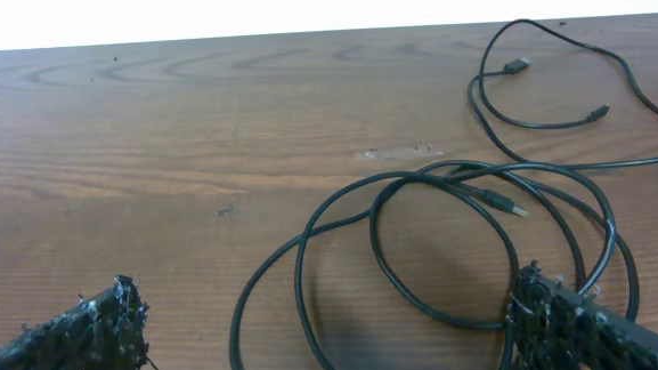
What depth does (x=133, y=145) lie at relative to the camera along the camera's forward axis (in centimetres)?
38.3

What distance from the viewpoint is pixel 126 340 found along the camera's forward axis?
84mm

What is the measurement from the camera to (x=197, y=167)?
1.156 feet

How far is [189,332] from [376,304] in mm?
123

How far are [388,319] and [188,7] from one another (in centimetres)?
52.0

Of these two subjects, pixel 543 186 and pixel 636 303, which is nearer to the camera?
pixel 636 303

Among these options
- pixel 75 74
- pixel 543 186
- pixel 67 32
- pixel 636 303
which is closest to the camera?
pixel 636 303

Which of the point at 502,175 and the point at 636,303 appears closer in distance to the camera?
the point at 636,303

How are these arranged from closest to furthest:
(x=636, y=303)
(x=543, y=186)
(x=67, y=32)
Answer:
(x=636, y=303)
(x=543, y=186)
(x=67, y=32)

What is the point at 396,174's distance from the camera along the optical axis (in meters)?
0.33

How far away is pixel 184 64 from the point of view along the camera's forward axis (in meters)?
0.51

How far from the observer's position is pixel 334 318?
0.24 metres

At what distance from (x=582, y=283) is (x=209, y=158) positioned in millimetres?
321

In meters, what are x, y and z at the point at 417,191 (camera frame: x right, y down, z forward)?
(0.075, 0.005, 0.317)

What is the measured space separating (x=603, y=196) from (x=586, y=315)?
0.932ft

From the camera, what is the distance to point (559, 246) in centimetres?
27.2

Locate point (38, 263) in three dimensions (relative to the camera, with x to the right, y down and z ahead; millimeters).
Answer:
(-227, 61, 280)

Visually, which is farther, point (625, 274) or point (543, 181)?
point (543, 181)

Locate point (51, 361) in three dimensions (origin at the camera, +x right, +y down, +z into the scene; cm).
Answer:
(-4.8, 3.1, 6.3)

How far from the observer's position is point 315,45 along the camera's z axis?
52.8 centimetres

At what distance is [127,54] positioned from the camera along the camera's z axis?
21.32 inches

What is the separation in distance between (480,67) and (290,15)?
283 millimetres

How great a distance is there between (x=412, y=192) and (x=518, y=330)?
0.23 meters
